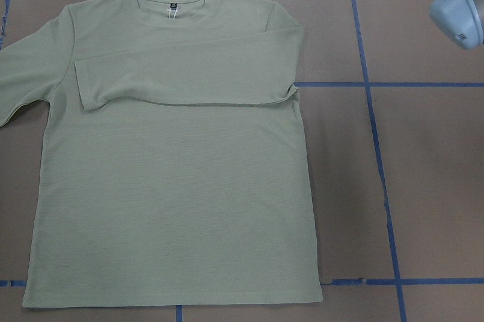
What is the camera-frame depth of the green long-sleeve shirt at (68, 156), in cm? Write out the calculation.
Opposite edges: (65, 5), (72, 306)
Real size: about 63.3 cm
Size in the image = sqrt((72 - 65)^2 + (306 - 5)^2) = 301 px
Focal length: about 420 px
Depth = focal length * real size / size in the image = 420 * 63.3 / 301 = 88.3 cm
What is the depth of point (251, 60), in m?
0.91
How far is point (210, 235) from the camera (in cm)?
78.4
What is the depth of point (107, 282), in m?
0.75
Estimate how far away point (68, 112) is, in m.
0.86
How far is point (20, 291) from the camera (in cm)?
74.6
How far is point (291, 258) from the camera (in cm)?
76.9
